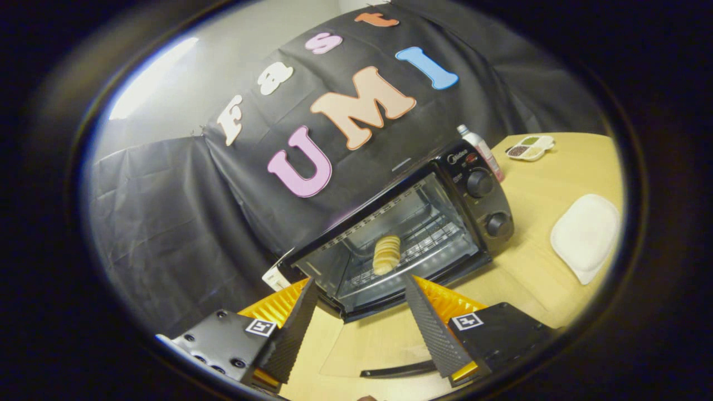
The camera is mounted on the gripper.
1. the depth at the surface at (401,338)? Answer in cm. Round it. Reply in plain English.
The distance from the camera to the surface at (401,338) is 20 centimeters.
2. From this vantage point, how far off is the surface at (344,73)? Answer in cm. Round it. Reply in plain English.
The depth of the surface at (344,73) is 58 centimeters.
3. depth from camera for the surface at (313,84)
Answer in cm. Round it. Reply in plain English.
The range from the camera to the surface at (313,84) is 62 centimeters.
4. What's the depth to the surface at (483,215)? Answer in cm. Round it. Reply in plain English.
Relative to the camera, the surface at (483,215) sits at a depth of 21 centimeters.
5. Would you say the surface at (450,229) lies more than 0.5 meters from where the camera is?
No
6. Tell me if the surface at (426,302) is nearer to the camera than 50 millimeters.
No
